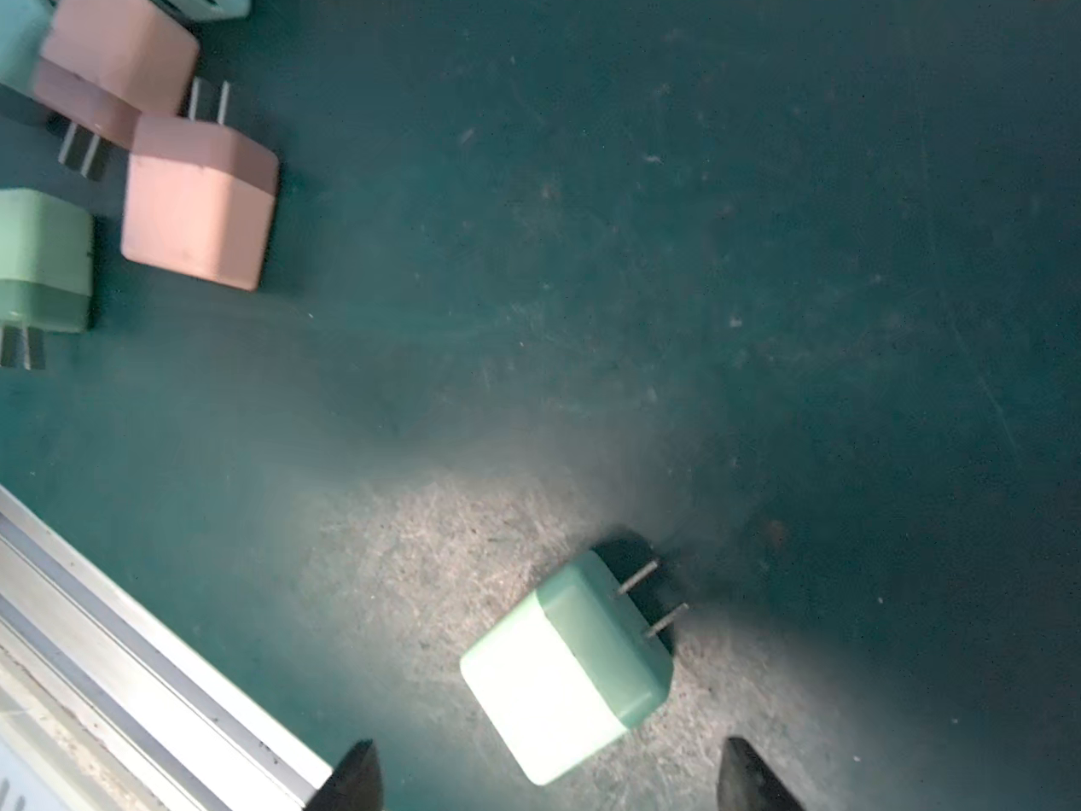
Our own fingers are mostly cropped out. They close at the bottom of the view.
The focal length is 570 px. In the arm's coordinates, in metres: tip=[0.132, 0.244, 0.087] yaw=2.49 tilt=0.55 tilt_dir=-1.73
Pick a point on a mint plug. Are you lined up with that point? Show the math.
Mint plug: at (571, 673)
Going straight down, the gripper lands at: (616, 678)
Offset right in the image ≈ -0.012 m
Offset up in the image ≈ 0.000 m
Image right, in the arm's axes = (cos(yaw), sin(yaw)) = (cos(2.49), sin(2.49)) = (-0.795, 0.606)
Image up, in the arm's axes = (-sin(yaw), cos(yaw)) = (-0.606, -0.795)
Move = offset right * image right + offset up * image up = -0.012 * (-0.795, 0.606) + 0.000 * (-0.606, -0.795) = (0.010, -0.007) m
Target = tip + move = (0.132, 0.244) + (0.010, -0.007) = (0.142, 0.237) m
Distance to move = sqrt(0.010^2 + (-0.007)^2) = 0.012 m
Lined up (within 0.02 m)? 0.012 < 0.02, so yes
